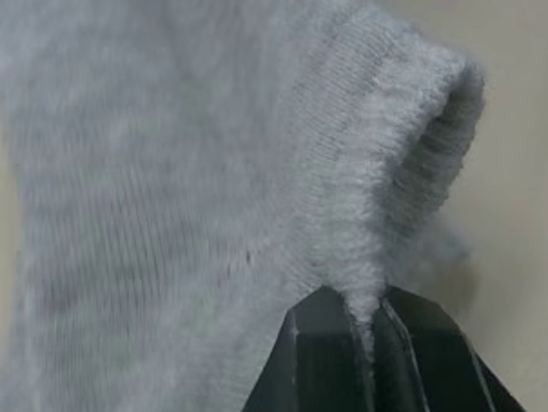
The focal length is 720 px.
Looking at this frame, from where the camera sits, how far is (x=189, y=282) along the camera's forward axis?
0.381 ft

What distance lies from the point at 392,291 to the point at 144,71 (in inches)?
3.00

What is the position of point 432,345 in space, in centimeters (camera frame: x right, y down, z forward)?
(1.7, 1.5, 7.4)

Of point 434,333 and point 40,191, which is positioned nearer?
point 434,333

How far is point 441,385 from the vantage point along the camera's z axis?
2.69 inches

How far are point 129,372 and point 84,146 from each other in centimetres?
4.3

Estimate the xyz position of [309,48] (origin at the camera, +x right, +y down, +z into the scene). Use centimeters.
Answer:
(0.5, -2.4, 11.1)

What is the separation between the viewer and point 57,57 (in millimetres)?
144

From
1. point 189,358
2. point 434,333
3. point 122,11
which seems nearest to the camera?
point 434,333

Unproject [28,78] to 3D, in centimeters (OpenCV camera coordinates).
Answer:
(-4.9, -2.5, 14.3)

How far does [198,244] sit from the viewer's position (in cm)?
11.9

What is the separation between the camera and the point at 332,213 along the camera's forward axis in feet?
0.316

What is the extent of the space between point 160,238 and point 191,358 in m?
0.023

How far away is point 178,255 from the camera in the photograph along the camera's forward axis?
4.67 inches

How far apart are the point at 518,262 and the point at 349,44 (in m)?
0.054

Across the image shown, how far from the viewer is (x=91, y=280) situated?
117 mm

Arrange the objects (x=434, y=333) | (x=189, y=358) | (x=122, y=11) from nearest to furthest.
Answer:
(x=434, y=333)
(x=189, y=358)
(x=122, y=11)

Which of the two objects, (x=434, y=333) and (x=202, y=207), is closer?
(x=434, y=333)

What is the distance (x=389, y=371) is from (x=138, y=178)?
0.066 metres

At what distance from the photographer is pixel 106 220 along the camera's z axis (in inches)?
4.80

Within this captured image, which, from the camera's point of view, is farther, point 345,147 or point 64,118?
point 64,118

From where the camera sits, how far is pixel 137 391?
0.360ft
